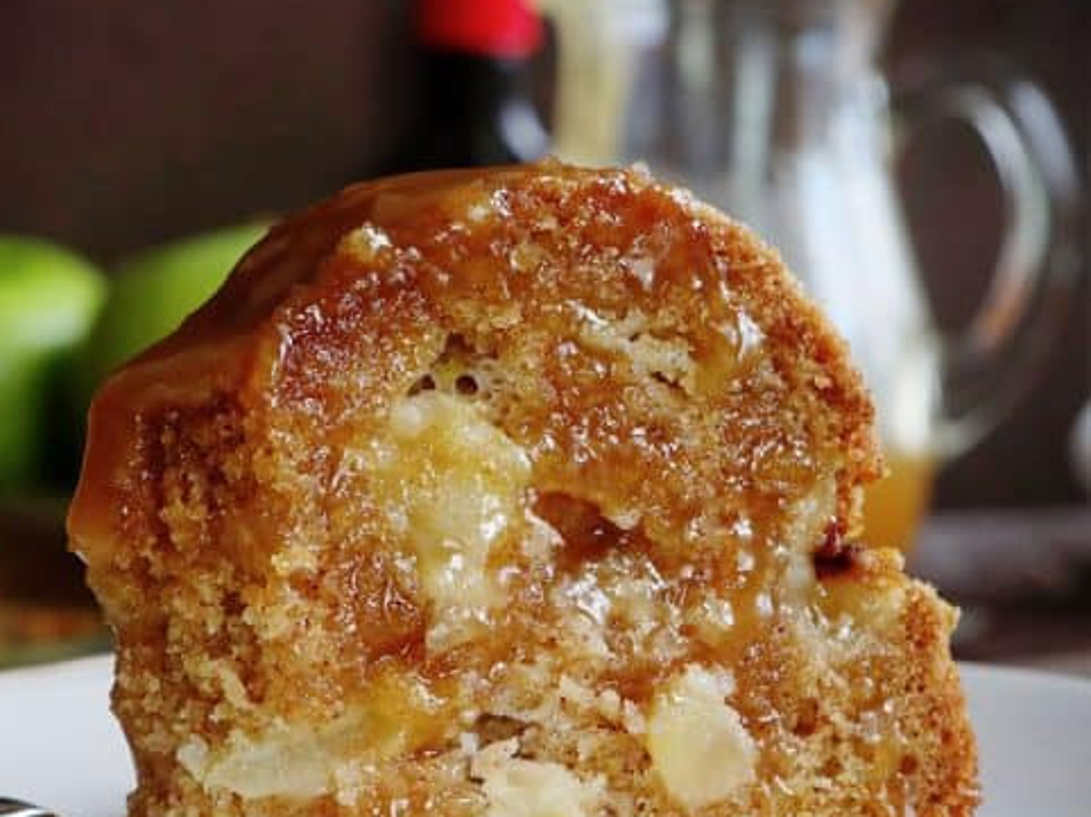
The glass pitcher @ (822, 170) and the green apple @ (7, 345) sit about 23.3cm from each other.
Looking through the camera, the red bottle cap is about 106.0cm away.
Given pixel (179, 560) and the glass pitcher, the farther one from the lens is the glass pitcher.
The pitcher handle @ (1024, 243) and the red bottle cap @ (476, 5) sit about 17.2cm from each other.
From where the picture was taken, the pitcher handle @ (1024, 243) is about 100.2cm away.
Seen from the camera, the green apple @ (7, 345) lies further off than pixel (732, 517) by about 37.5cm.
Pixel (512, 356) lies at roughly 63.8cm from the camera.
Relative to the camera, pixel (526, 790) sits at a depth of 63.9cm.
